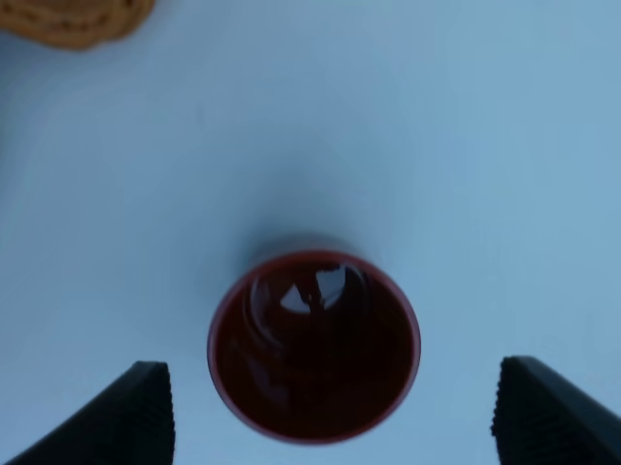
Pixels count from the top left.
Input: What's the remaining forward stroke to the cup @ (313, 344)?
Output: 150 millimetres in the pointing direction.
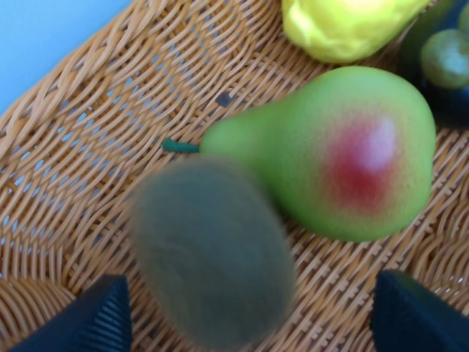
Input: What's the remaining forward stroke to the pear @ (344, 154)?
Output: 49 millimetres in the pointing direction.
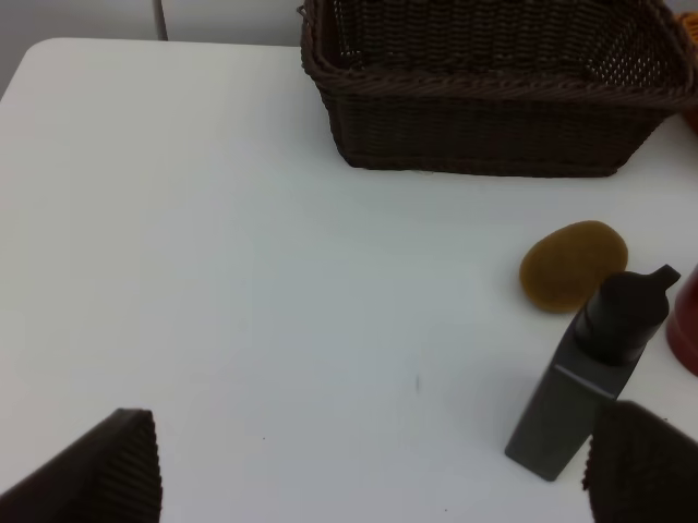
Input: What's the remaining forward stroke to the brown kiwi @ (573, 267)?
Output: 340 millimetres in the pointing direction.
